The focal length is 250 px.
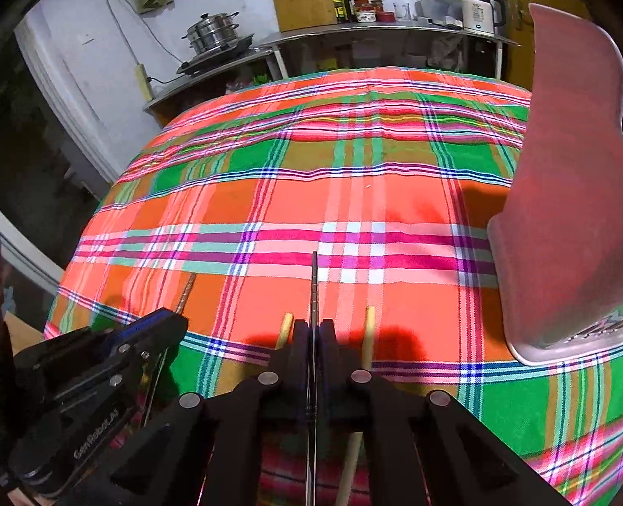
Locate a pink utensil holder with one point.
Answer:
[567, 219]

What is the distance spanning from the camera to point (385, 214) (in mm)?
154

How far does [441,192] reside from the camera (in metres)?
0.15

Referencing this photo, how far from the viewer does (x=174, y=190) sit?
0.23 meters

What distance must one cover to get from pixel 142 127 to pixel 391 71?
1236 millimetres

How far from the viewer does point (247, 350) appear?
127mm

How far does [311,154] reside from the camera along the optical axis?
0.662 ft

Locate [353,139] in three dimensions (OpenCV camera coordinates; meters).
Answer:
(0.036, -0.098, 0.202)

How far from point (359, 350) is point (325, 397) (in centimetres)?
4.9

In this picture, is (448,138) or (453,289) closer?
(453,289)

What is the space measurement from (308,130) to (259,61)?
39.26 inches

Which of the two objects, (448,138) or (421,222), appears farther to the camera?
(448,138)

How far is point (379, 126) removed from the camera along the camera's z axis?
203mm

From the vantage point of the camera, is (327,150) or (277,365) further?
(327,150)

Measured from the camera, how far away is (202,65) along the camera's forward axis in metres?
0.85

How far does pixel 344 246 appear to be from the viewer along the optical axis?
0.489ft

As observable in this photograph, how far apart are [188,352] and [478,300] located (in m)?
0.17

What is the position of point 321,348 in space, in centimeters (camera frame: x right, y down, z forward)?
(0.4, 3.7, 9.4)
